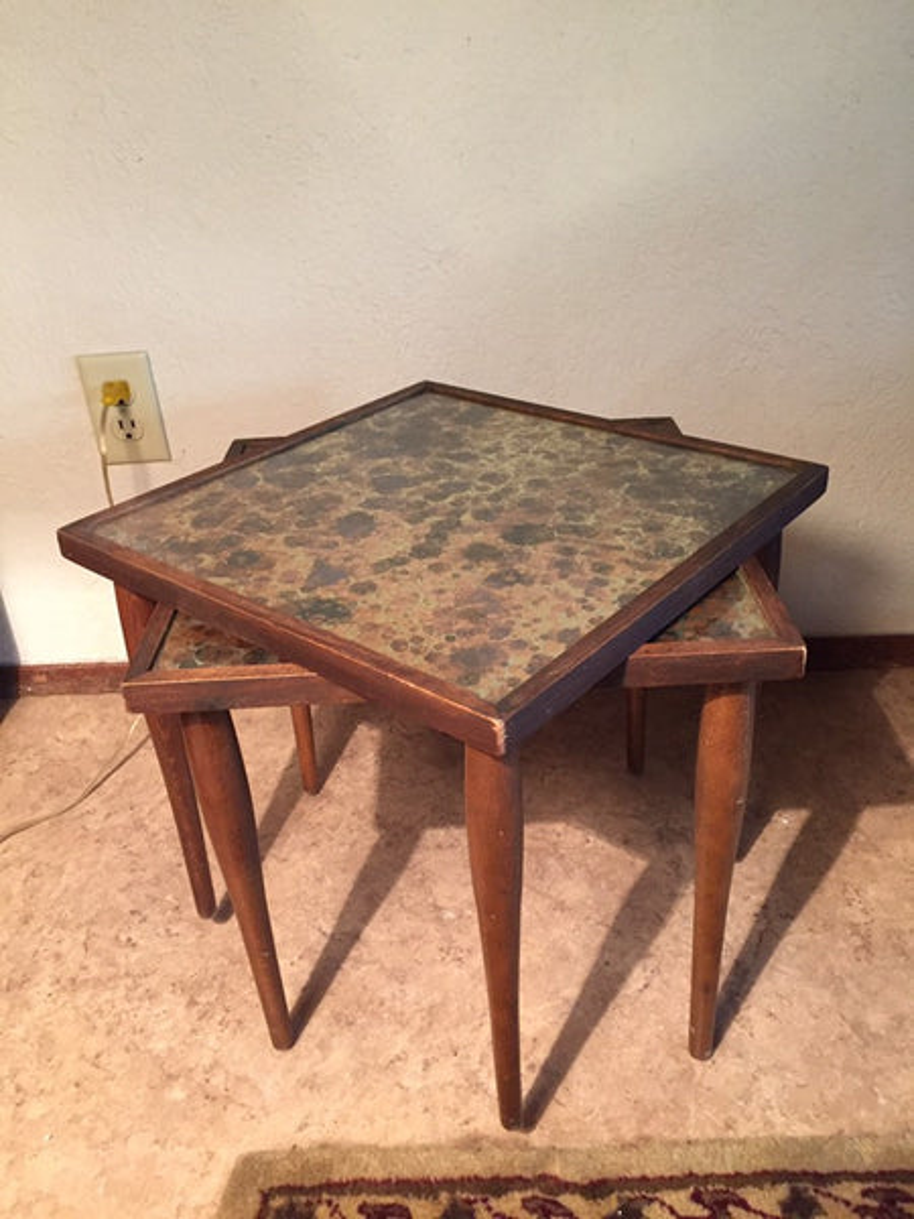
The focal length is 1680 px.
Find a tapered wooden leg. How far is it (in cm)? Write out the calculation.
Pixel: (498, 905)
Edges: (486, 754), (510, 1128)
Span in the image = sqrt((510 - 486)^2 + (1128 - 754)^2) = 375 px
Physical span ≈ 26.9 cm
Distance from the camera = focal length * physical span / span in the image = 1680 * 26.9 / 375 = 120.5 cm
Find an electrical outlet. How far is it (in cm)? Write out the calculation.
Pixel: (124, 407)
Edges: (106, 356), (143, 460)
Span in the image = sqrt((143 - 106)^2 + (460 - 356)^2) = 110 px
Physical span ≈ 11.5 cm
Distance from the camera = focal length * physical span / span in the image = 1680 * 11.5 / 110 = 175.6 cm
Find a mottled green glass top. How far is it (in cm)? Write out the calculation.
Pixel: (449, 533)
Edges: (108, 539), (791, 472)
Span in the image = sqrt((791 - 108)^2 + (539 - 472)^2) = 686 px
Physical span ≈ 53.6 cm
Distance from the camera = focal length * physical span / span in the image = 1680 * 53.6 / 686 = 131.3 cm
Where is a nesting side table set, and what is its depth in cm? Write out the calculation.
Pixel: (462, 614)
Edges: (66, 553), (797, 651)
Span in the image = sqrt((797 - 66)^2 + (651 - 553)^2) = 738 px
Physical span ≈ 56.4 cm
Distance from the camera = focal length * physical span / span in the image = 1680 * 56.4 / 738 = 128.4 cm
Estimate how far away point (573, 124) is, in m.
1.59
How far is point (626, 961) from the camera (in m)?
1.51
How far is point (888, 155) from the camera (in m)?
1.60
